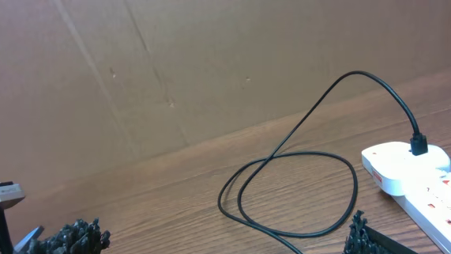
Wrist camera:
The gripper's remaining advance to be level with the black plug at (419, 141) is 6.8 in.
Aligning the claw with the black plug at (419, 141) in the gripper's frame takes 8.0 in right and 1.6 in down.
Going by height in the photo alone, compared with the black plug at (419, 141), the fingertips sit lower.
